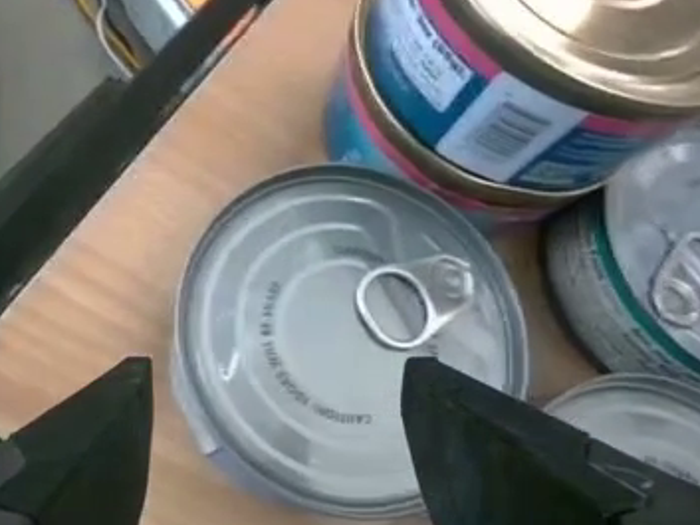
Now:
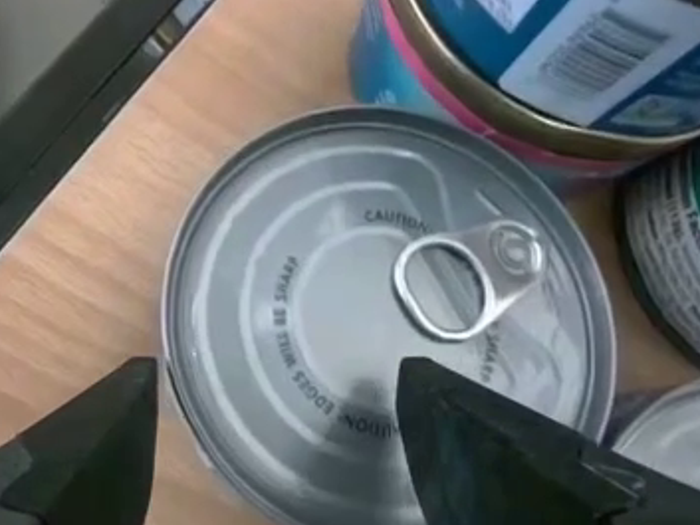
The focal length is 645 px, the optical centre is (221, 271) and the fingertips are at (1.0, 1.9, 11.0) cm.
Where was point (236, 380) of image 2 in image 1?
[233, 380]
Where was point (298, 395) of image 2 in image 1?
[281, 390]
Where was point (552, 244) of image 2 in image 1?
[480, 274]
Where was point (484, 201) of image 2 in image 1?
[428, 239]
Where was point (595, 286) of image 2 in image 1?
[513, 308]
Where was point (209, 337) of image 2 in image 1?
[211, 347]
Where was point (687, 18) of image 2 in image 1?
[561, 111]
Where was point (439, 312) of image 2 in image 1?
[391, 326]
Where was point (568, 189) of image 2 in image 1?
[496, 230]
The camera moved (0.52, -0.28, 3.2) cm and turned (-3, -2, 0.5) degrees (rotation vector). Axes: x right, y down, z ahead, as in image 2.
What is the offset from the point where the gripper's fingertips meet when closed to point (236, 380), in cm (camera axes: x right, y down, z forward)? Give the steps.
Match in image 1: (233, 380)
Lens distortion: small
Corrected for the turn = (233, 380) rotated by (3, 2, -0.5) degrees = (256, 345)
Parallax in y = 345 - 380 = -35 px
Pixels from centre = 345 - 271 = 74 px
Depth = (focal length * move down - pixels from centre * move ahead) / parallax = (645 * (-0.28) - 74 * 3.2) / (-35) = (-180.6 - 236.8) / (-35) = -417.4 / (-35) = 11.9 cm
Right of the camera = (x - centre x) * depth / focal length = (236 - 221) * 11.9 / 645 = 0.3 cm
Down from the camera = (y - centre y) * depth / focal length = (380 - 271) * 11.9 / 645 = 2.0 cm
Offset = (right, down, depth) - fingertips = (0.3, 2.0, 11.9) - (1.0, 1.9, 11.0) = (-0.7, 0.1, 0.9) cm
Is that point where the fingertips would close? maybe
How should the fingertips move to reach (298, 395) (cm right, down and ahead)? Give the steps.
Match in image 1: (281, 390)
Lens distortion: small
Corrected for the turn = (281, 390) rotated by (3, 2, -0.5) degrees = (304, 355)
Parallax in y = 355 - 395 = -40 px
Pixels from centre = 355 - 271 = 84 px
Depth = (focal length * move down - pixels from centre * move ahead) / parallax = (645 * (-0.28) - 84 * 3.2) / (-40) = (-180.6 - 268.8) / (-40) = -449.4 / (-40) = 11.2 cm
Right of the camera = (x - centre x) * depth / focal length = (298 - 221) * 11.2 / 645 = 1.3 cm
Down from the camera = (y - centre y) * depth / focal length = (395 - 271) * 11.2 / 645 = 2.2 cm
Offset = (right, down, depth) - fingertips = (1.3, 2.2, 11.2) - (1.0, 1.9, 11.0) = (0.3, 0.3, 0.2) cm
Is that point where the fingertips would close? yes
